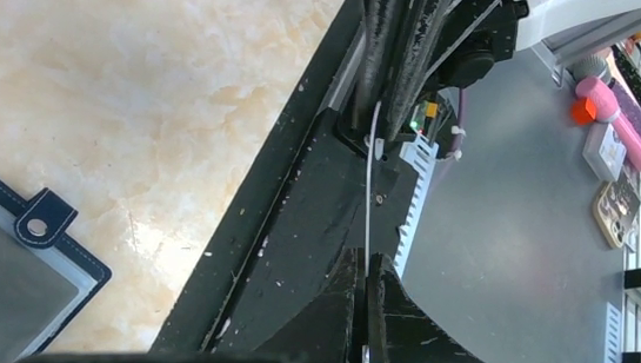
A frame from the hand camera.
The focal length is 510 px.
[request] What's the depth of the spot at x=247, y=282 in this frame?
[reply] 35.9 cm
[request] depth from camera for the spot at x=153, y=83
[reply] 36.3 cm
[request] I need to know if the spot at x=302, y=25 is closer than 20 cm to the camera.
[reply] no
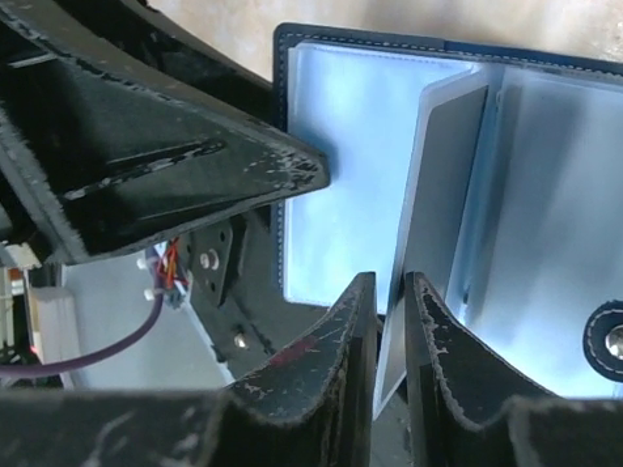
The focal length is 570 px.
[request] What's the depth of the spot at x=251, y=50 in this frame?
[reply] 31.3 cm
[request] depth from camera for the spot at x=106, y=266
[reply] 61.0 cm
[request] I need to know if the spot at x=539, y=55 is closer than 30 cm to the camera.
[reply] yes
